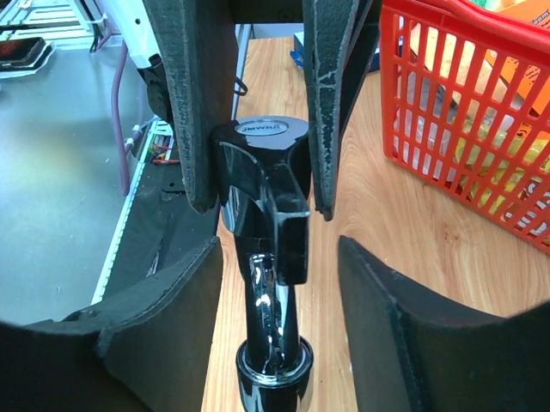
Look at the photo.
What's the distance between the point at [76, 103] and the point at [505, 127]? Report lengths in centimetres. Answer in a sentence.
The distance is about 63.2 cm.
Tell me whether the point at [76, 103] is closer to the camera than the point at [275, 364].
nope
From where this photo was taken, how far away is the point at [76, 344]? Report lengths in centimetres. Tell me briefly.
4.6 cm, roughly.
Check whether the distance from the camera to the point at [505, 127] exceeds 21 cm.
yep
